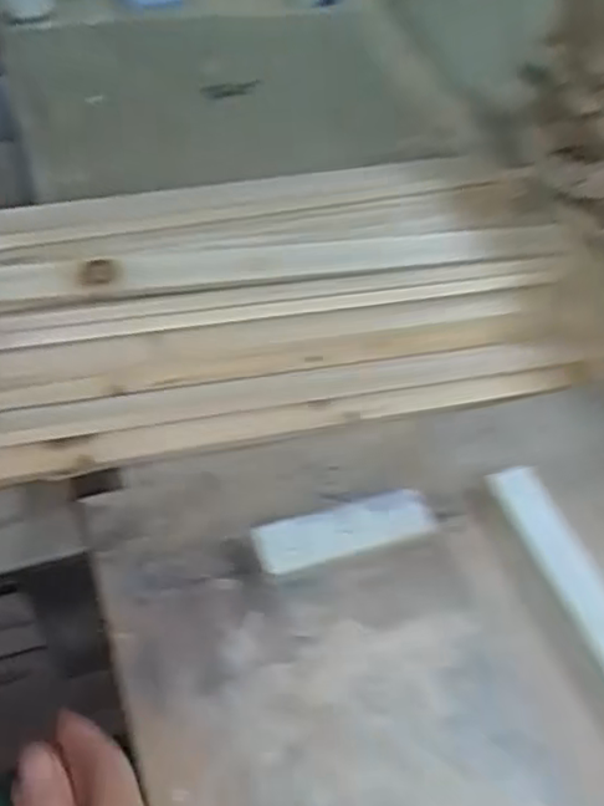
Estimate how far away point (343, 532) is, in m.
0.46
